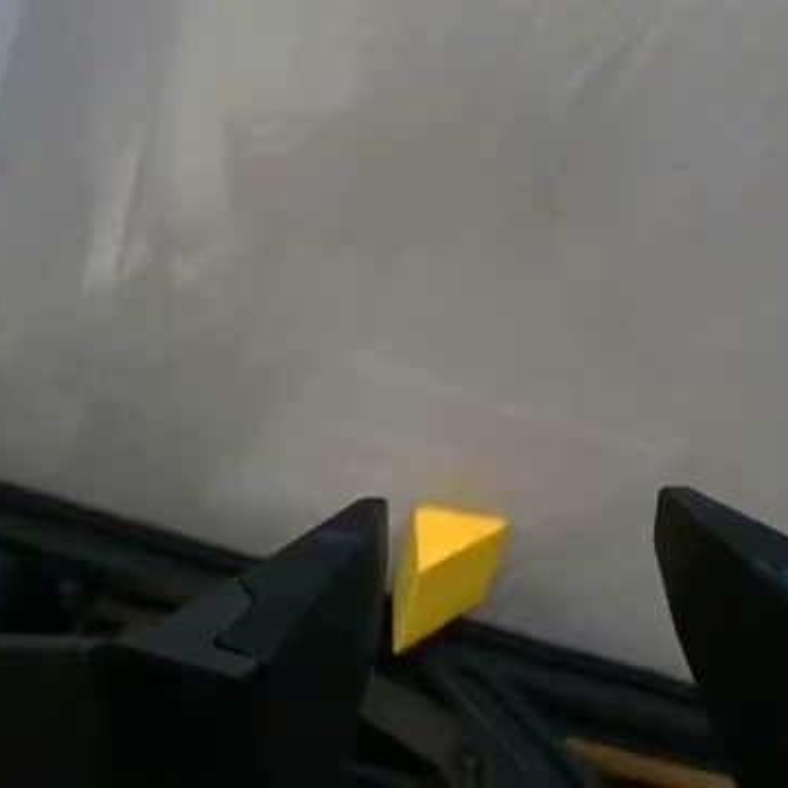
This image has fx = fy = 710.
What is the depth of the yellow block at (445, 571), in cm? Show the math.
True span: about 3.7 cm
Endpoints: (428, 633), (462, 513)
Span in pixels = sqrt((462 - 428)^2 + (633 - 513)^2) = 125 px
Depth = focal length * true span / span in pixels = 710 * 3.7 / 125 = 21.0 cm
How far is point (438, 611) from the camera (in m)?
0.208
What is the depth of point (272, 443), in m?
0.196
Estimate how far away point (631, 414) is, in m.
0.197
